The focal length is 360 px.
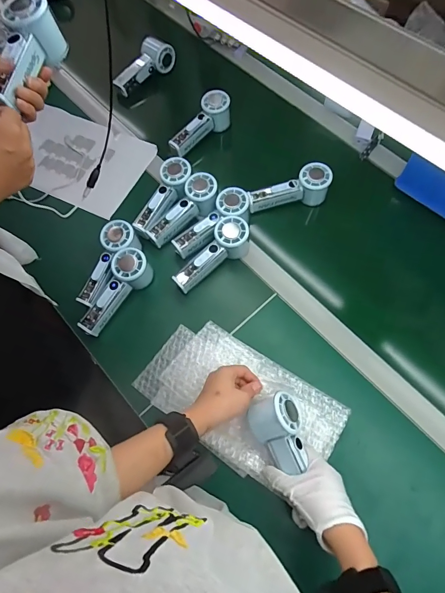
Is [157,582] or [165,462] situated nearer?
[157,582]

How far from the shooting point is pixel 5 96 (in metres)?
0.40

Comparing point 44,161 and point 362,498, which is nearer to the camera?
point 362,498

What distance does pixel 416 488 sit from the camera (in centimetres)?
50.3

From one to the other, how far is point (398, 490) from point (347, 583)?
18.8cm

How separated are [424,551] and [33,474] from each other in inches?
19.73

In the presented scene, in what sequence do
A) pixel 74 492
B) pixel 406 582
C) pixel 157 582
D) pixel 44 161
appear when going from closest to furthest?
pixel 157 582, pixel 74 492, pixel 406 582, pixel 44 161

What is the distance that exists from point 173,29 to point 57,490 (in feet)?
3.68

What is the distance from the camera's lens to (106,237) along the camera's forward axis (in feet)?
2.01

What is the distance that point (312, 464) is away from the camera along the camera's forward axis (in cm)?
46.7

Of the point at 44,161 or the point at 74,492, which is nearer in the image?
the point at 74,492

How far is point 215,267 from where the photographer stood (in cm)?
63.3

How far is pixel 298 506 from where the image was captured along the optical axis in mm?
431

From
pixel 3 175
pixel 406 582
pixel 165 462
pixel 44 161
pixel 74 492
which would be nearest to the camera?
pixel 74 492

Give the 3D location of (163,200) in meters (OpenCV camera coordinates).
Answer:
(-0.107, -0.174, 0.653)

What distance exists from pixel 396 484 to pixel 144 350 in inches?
17.30

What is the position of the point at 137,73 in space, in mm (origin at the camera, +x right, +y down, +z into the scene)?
(-187, -490, 792)

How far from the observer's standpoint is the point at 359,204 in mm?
835

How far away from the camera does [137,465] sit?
1.246ft

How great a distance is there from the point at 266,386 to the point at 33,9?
55.4cm

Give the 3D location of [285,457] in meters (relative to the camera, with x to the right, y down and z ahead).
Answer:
(0.083, 0.210, 0.472)

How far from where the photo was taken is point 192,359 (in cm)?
55.4

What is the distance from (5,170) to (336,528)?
519 mm
